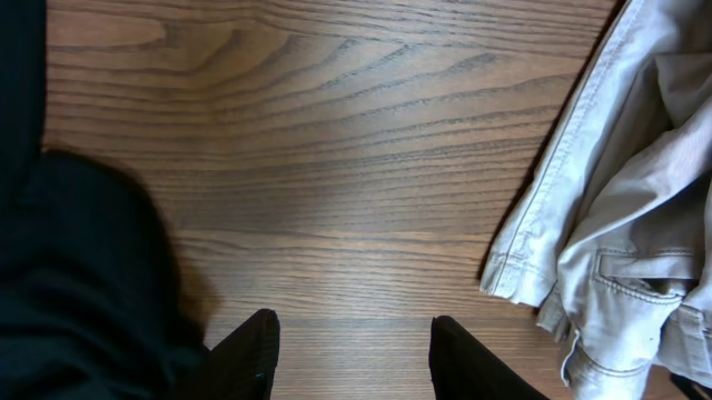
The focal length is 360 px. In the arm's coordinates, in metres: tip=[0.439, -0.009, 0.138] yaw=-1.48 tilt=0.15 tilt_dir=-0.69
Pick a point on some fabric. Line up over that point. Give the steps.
Fabric: pixel (599, 257)
Going straight down, the gripper lands at: (331, 177)
Offset right in the image ≈ 0.165 m
Offset up in the image ≈ -0.043 m
Image right, in the arm's axes = (cos(yaw), sin(yaw)) = (cos(-1.48), sin(-1.48)) = (0.091, -0.996)
Image up, in the arm's axes = (-sin(yaw), cos(yaw)) = (0.996, 0.091)
Move = offset right × image right + offset up × image up = 0.165 × (0.091, -0.996) + (-0.043) × (0.996, 0.091) = (-0.028, -0.168) m
Goal = tip + move = (0.439, -0.009) + (-0.028, -0.168) = (0.411, -0.177) m
Distance to move = √((-0.028)² + (-0.168)²) = 0.170 m
Lined up before the move (within 0.02 m)? 0.170 ≥ 0.02, so no
